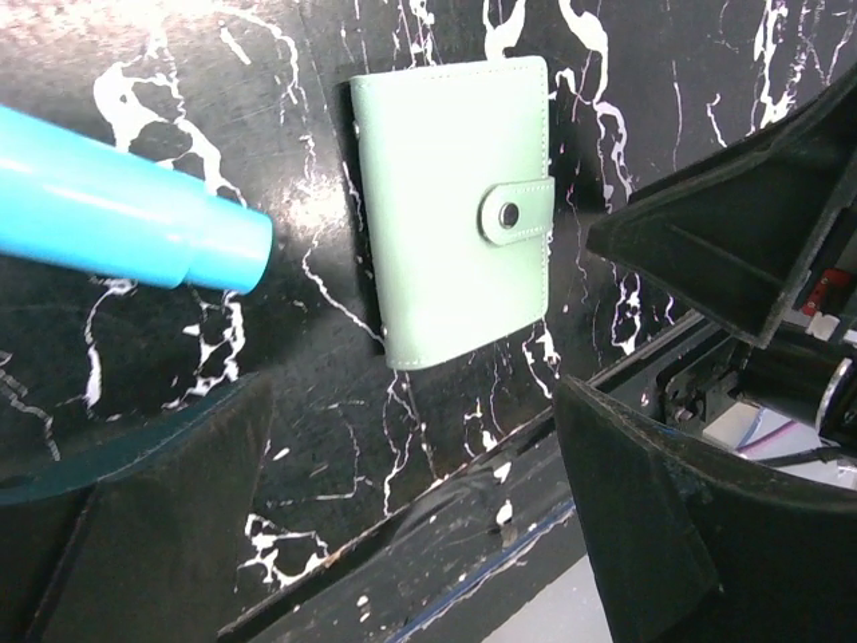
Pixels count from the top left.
Prompt: To slide the blue cylinder near (87,206) toward the centre of the photo, which side of it should you push on, right or left?
[A] right [B] left
Response: [B]

Prompt: To push the blue cylinder near (87,206) off the nearer of the photo's left and right edges, which side of it do I poke, right or left?
[A] left [B] right
Response: [B]

